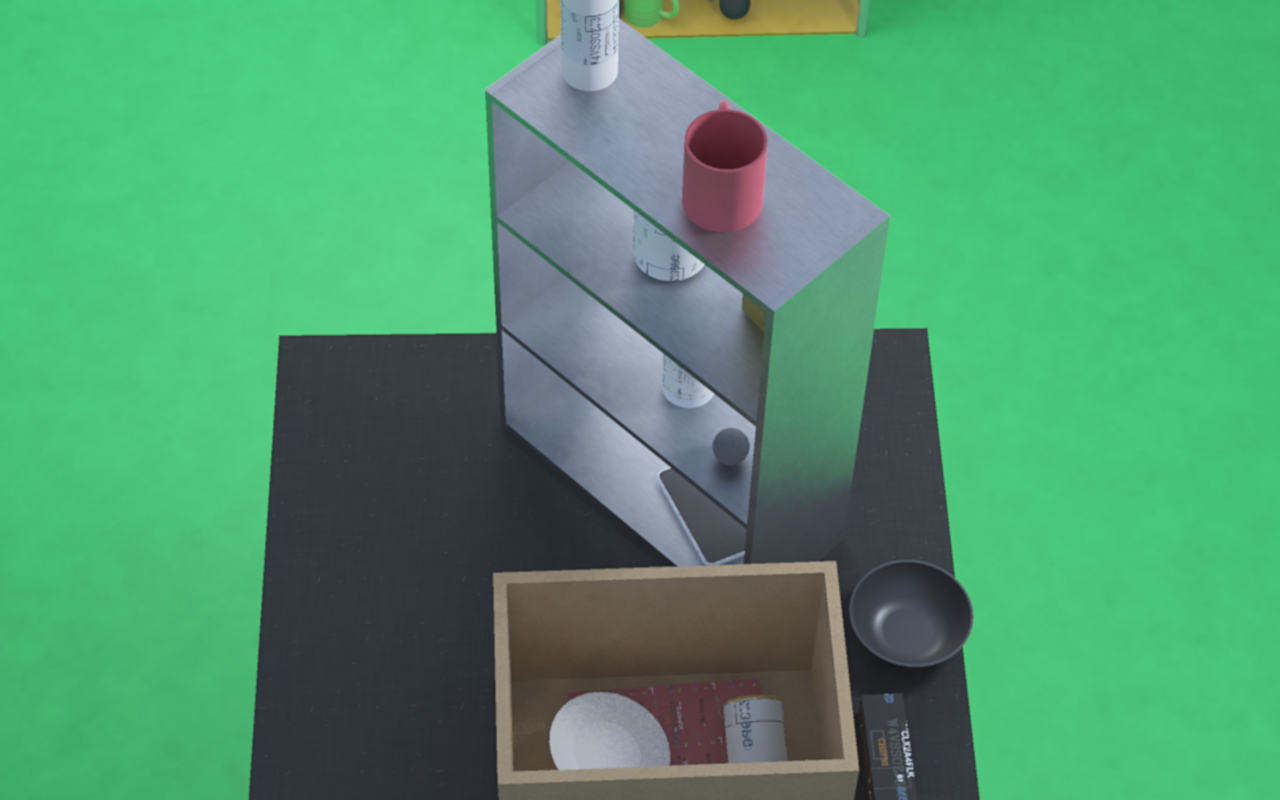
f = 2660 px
### Please estimate how far the mug at (724, 169) lies from the plate at (607, 734).
Options: 0.68m | 1.11m
0.68m

### i need the depth for the plate at (607, 734)
Options: 3.03m | 4.40m
3.03m

### the depth at the mug at (724, 169)?
Options: 5.94m | 1.29m | 2.76m
2.76m

### Camera distance of the spot at (866, 350)?
Options: 2.91m | 4.78m
2.91m

### How far does the camera sit from the spot at (878, 796)?
Options: 2.10m | 2.99m
2.99m

### What depth would a depth sensor at the camera report for the ball at (731, 446)?
Options: 6.11m | 1.48m | 3.01m
3.01m

### Work out whether the spot at (708, 513) or the spot at (949, 128) is the more distant one.
Options: the spot at (949, 128) | the spot at (708, 513)
the spot at (949, 128)

### I want to know how far the bowl at (911, 613) is from the camera.
Options: 3.17m | 6.30m
3.17m

